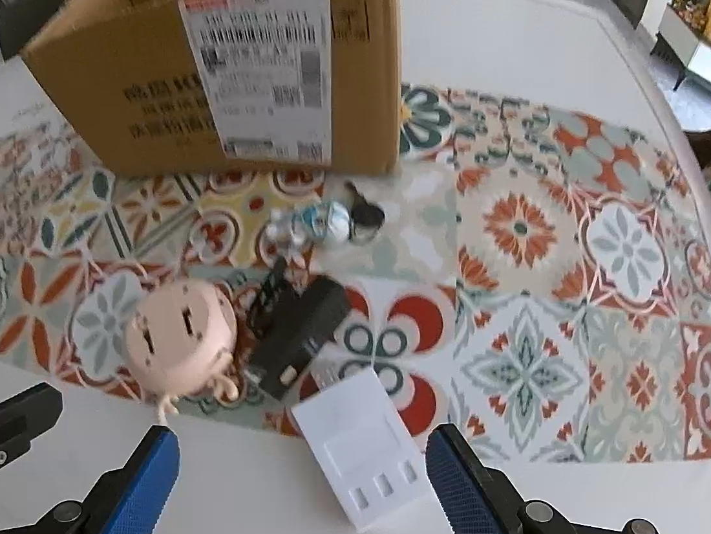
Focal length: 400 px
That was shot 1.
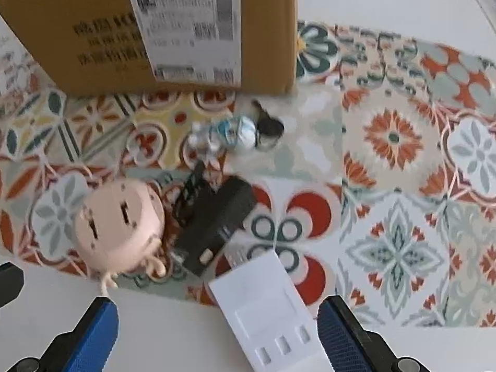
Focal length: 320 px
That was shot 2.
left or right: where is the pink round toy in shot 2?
left
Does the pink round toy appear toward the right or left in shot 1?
left
